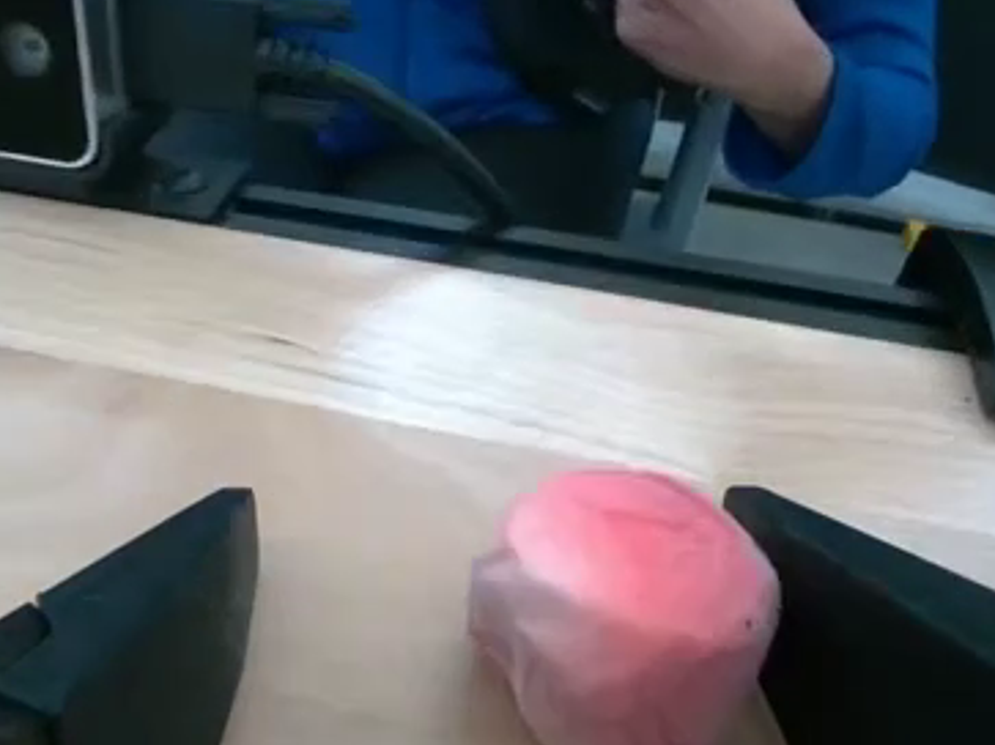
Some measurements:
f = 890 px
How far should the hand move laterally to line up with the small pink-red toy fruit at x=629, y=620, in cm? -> Right 0.9 centimeters
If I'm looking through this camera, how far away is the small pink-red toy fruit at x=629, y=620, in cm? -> 7.9 centimeters
